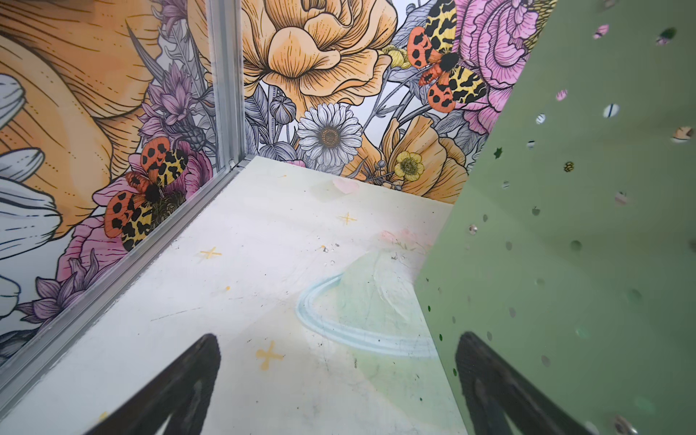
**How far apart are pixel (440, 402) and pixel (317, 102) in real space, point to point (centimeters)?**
44.0

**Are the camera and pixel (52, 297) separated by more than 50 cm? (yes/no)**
no

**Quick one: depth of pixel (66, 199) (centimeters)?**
23.3

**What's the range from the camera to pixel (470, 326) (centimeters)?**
20.7

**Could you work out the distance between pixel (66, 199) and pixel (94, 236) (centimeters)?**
5.2

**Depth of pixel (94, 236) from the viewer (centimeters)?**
26.8

